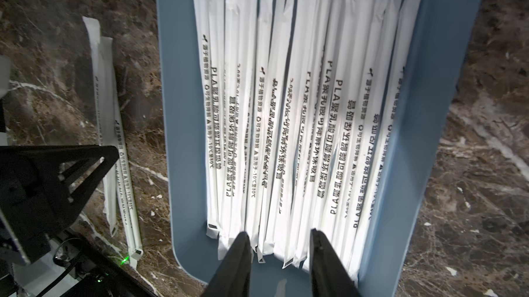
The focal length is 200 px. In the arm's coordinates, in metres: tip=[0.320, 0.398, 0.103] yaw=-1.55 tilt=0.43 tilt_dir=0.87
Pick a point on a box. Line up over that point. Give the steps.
Box: at (176, 98)
Spot straight below the gripper: (308, 173)
Offset right in the image ≈ -0.105 m
Offset up in the image ≈ 0.058 m
Image right, in the arm's axes = (cos(yaw), sin(yaw)) = (cos(-1.55), sin(-1.55)) = (0.021, -1.000)
Image up, in the arm's axes = (-sin(yaw), cos(yaw)) = (1.000, 0.021)
Move = offset right × image right + offset up × image up = -0.105 × (0.021, -1.000) + 0.058 × (1.000, 0.021) = (0.056, 0.106) m
Goal = tip + move = (0.320, 0.398) + (0.056, 0.106) = (0.376, 0.504) m
Length of the move = √(0.056² + 0.106²) = 0.120 m
Lined up before the move (within 0.02 m)? 0.120 ≥ 0.02, so no
